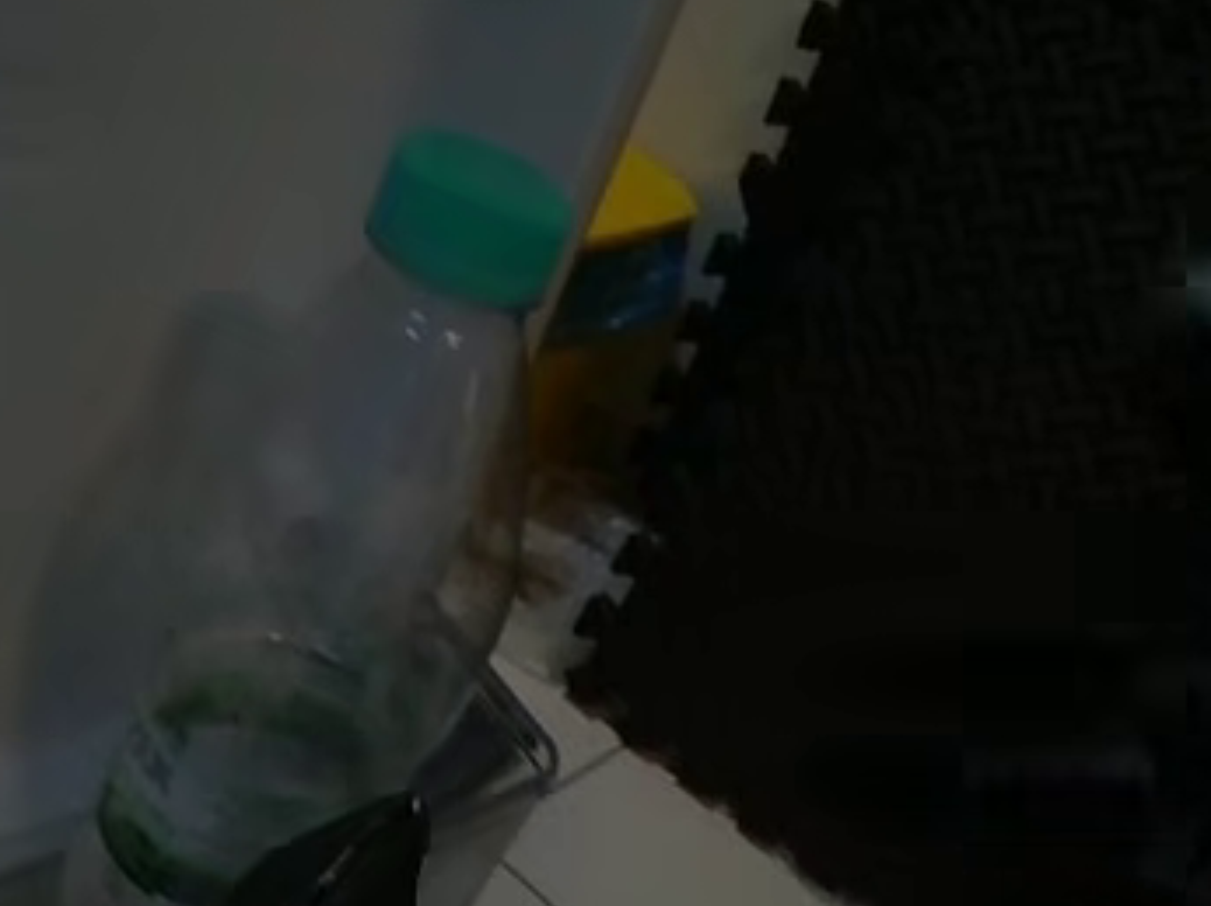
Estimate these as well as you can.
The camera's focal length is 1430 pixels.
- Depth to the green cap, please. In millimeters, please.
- 241 mm.
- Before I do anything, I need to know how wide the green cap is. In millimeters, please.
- 32 mm.
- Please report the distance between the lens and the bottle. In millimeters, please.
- 286 mm.
